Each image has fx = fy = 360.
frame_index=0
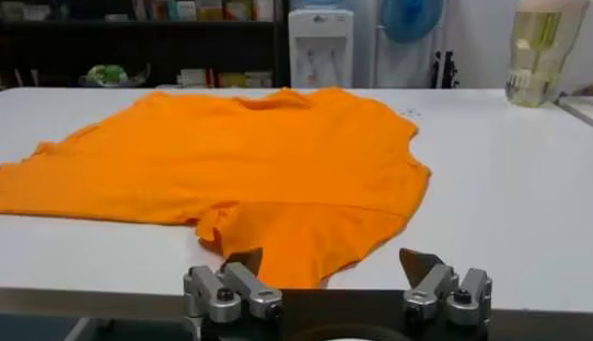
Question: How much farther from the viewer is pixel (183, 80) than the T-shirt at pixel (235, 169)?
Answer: about 64 inches

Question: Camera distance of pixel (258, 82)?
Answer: about 80 inches

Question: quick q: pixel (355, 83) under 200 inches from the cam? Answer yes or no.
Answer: yes

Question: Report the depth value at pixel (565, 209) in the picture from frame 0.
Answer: about 14 inches

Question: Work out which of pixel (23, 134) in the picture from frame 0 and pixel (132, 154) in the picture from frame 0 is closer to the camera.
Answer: pixel (132, 154) in the picture from frame 0

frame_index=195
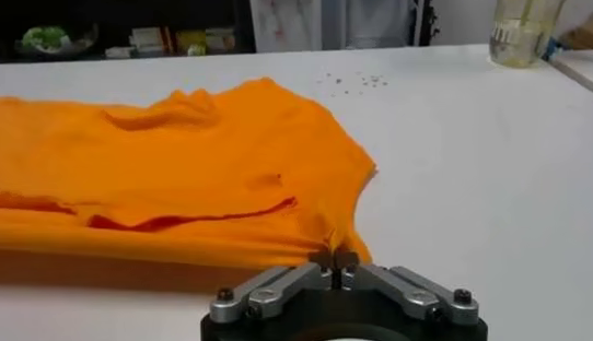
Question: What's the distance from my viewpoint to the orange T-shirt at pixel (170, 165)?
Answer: about 14 inches

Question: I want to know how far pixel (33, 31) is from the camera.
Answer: about 70 inches

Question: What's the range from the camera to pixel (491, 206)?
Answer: about 12 inches

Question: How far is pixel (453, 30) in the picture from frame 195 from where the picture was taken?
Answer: about 74 inches

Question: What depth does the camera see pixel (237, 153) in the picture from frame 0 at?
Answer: about 20 inches

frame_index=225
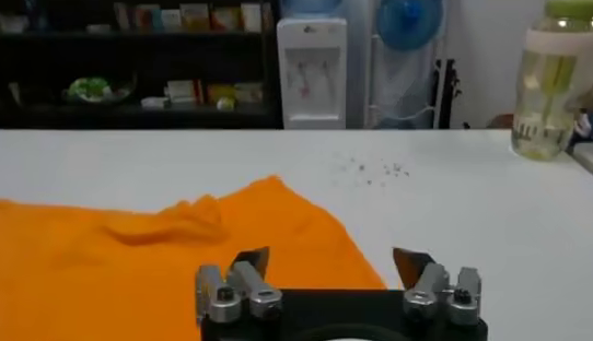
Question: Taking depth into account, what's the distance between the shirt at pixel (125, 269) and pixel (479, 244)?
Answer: about 15 inches

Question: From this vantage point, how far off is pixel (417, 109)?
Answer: about 77 inches

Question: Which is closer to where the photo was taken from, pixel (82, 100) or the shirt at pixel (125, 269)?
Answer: the shirt at pixel (125, 269)

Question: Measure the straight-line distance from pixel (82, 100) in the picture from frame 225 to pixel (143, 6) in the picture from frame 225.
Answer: about 23 inches

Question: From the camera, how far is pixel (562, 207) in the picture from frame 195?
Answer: about 11 inches

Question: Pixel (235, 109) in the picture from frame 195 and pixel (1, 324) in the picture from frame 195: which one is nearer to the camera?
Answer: pixel (1, 324) in the picture from frame 195

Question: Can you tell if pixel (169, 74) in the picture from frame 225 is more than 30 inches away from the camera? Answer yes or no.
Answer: yes

